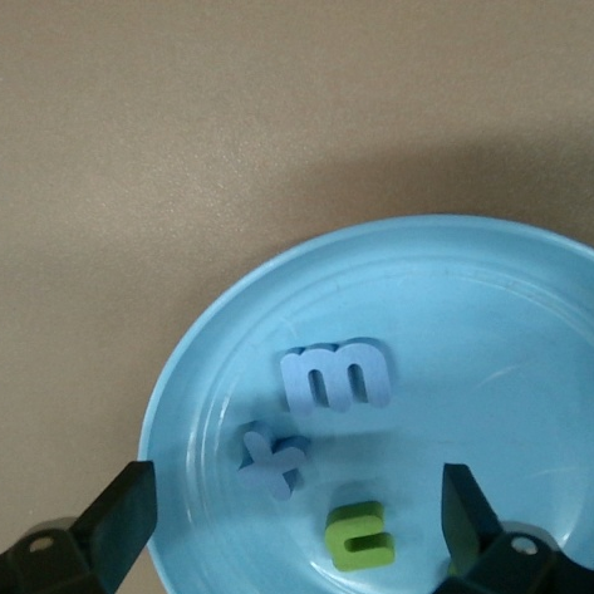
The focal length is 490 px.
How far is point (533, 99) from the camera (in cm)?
15.2
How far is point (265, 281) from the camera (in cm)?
15.2
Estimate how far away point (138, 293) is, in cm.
18.0
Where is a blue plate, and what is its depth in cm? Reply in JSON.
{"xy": [546, 371], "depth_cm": 16.7}
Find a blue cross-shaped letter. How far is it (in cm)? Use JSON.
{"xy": [270, 465], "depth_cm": 17.8}
